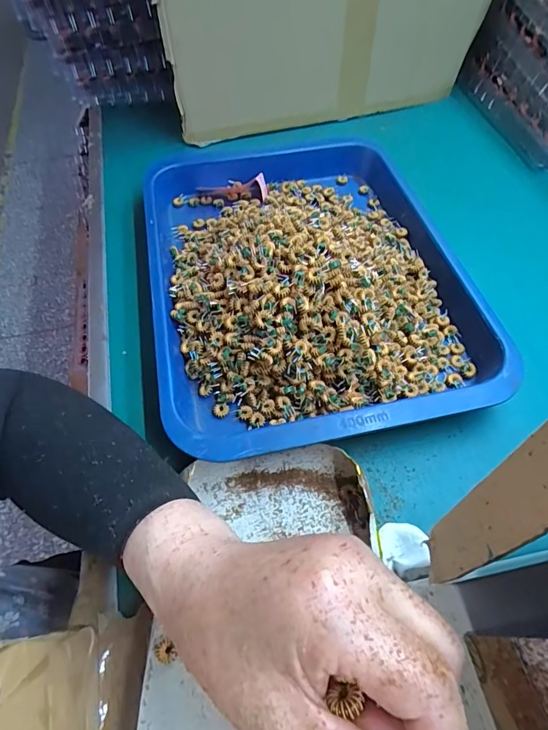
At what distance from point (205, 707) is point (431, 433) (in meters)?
0.245

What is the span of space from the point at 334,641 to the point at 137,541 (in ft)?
0.356

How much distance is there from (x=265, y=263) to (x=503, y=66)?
21.98 inches

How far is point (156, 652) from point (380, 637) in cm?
18.6

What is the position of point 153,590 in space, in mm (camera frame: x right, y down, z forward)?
(-54, 100, 187)

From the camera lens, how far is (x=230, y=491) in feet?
1.051

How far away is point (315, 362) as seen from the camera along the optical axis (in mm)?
336

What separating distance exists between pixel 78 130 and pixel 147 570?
1.254 m

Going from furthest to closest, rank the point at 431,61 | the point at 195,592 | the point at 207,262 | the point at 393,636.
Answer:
the point at 431,61 → the point at 207,262 → the point at 195,592 → the point at 393,636

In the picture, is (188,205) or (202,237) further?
(188,205)

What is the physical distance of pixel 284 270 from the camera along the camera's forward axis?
1.112ft

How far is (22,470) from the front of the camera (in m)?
0.256

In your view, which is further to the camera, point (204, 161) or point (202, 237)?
point (204, 161)

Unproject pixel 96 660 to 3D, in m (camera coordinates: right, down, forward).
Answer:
(-0.108, 0.181, 0.256)

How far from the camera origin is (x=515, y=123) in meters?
0.587

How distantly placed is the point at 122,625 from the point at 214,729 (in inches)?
3.16

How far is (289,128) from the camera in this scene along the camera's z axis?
23.87 inches

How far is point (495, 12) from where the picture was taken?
1.987 ft

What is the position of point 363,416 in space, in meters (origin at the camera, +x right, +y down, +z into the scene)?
(0.067, 0.039, 0.314)

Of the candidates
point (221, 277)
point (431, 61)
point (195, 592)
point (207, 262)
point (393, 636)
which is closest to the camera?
point (393, 636)

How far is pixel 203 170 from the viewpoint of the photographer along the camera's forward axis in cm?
50.1

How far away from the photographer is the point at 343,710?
0.147 metres
